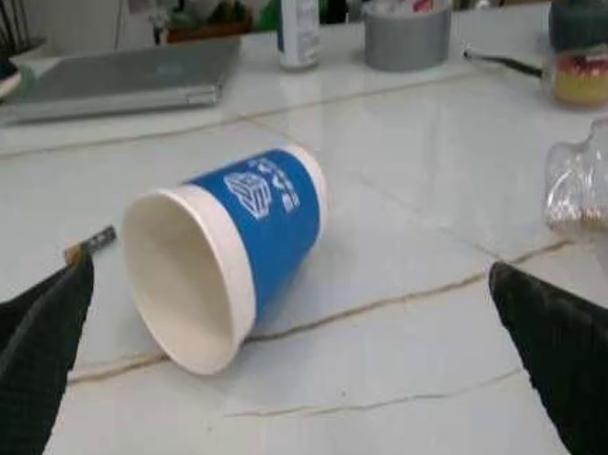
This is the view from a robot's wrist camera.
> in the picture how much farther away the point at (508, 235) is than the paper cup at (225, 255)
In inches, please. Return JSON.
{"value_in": 4.4}
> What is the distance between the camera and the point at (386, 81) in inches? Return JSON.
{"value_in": 21.6}
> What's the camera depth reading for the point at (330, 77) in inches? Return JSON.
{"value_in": 22.6}
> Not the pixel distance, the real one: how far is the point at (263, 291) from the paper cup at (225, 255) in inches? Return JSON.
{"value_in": 1.3}
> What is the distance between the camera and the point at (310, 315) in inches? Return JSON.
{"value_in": 11.2}
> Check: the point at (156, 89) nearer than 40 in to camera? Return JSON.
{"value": true}
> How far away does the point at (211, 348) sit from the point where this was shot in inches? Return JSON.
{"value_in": 10.1}
